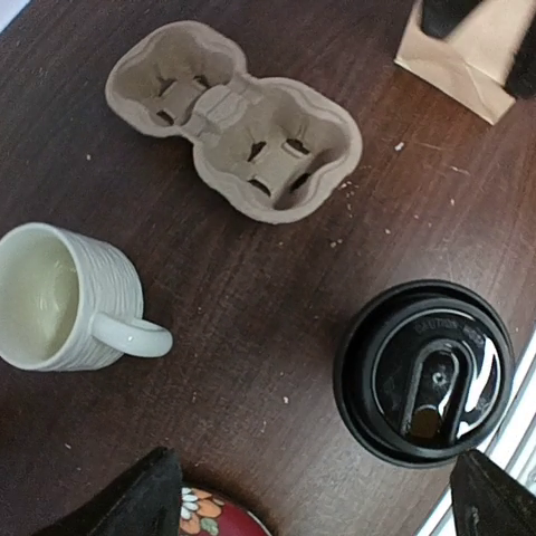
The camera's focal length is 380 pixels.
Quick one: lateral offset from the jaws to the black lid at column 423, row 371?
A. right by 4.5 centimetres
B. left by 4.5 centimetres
A. right by 4.5 centimetres
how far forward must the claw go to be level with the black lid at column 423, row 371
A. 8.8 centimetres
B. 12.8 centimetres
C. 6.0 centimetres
C. 6.0 centimetres
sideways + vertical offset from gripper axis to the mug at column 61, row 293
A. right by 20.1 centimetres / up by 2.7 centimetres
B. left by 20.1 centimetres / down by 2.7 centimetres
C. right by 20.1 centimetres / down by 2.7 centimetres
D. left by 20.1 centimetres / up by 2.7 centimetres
B. left by 20.1 centimetres / down by 2.7 centimetres
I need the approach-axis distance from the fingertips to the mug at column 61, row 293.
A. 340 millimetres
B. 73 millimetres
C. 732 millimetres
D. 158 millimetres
D. 158 millimetres
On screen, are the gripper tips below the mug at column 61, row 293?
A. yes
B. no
A. yes
